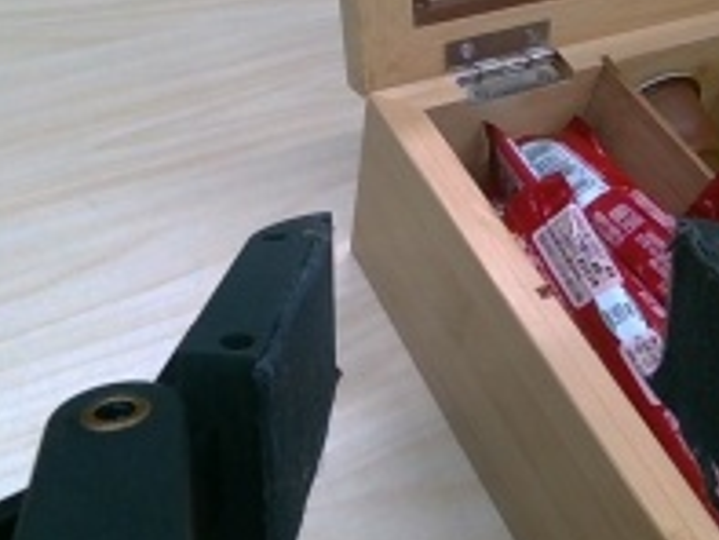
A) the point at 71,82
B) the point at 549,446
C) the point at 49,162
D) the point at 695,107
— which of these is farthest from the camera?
the point at 71,82

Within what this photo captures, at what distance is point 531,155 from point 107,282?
0.145m

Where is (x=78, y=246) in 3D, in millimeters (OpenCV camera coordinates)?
(-95, -8, 280)

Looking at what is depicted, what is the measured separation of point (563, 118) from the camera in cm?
25.3

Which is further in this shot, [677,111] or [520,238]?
[677,111]

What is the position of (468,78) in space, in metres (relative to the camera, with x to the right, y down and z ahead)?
(0.033, -0.058, 0.235)

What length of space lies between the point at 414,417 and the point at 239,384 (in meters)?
0.181

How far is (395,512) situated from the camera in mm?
232

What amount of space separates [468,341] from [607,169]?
0.228 ft

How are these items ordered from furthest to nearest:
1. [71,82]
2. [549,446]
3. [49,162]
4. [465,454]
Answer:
1. [71,82]
2. [49,162]
3. [465,454]
4. [549,446]

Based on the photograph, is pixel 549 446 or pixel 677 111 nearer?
pixel 549 446

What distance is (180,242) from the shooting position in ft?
0.931

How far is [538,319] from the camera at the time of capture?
18.4cm

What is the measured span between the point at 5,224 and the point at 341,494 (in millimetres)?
150

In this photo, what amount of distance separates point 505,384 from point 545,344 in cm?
2.5

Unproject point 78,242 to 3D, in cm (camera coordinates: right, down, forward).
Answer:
(-9.5, -1.0, 28.1)

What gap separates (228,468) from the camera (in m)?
0.077

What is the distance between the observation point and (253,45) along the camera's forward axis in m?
0.350

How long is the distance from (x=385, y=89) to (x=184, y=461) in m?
0.180

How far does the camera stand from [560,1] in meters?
0.241

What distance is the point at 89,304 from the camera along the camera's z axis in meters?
0.267

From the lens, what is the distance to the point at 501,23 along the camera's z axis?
23.7 centimetres

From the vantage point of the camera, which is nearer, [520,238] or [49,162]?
[520,238]
